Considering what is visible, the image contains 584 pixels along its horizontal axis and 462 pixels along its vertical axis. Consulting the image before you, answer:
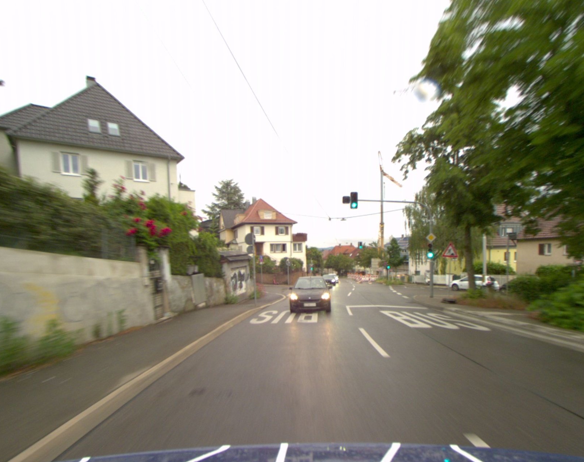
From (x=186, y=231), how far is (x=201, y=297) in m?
2.89

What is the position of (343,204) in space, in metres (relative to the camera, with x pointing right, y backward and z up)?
(3.04, -20.15, 1.50)

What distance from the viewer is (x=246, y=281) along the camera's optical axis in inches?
850

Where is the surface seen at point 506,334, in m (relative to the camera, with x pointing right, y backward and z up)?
(5.97, -9.06, -2.90)

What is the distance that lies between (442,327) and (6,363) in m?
9.97

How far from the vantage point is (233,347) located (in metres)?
7.33

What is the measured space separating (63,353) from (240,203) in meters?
63.3

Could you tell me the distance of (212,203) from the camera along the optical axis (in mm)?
70751

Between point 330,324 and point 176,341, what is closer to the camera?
point 176,341

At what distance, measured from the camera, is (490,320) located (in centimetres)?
1019

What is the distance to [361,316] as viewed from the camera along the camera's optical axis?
1193 cm

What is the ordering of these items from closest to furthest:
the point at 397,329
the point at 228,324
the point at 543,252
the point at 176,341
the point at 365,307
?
the point at 176,341 < the point at 397,329 < the point at 228,324 < the point at 365,307 < the point at 543,252

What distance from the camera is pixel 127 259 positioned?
9417 millimetres

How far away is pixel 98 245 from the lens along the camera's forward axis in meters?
7.90

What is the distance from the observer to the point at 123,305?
8301 millimetres

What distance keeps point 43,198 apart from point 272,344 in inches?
216

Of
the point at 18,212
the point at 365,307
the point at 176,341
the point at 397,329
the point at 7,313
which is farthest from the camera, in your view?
the point at 365,307

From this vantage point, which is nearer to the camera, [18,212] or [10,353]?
[10,353]

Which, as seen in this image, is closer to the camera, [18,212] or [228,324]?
[18,212]

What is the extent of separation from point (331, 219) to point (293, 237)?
25.7m

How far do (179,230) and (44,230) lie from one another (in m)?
6.53

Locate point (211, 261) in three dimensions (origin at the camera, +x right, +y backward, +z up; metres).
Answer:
(-3.99, -16.08, -1.56)

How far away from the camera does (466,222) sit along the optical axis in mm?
15215
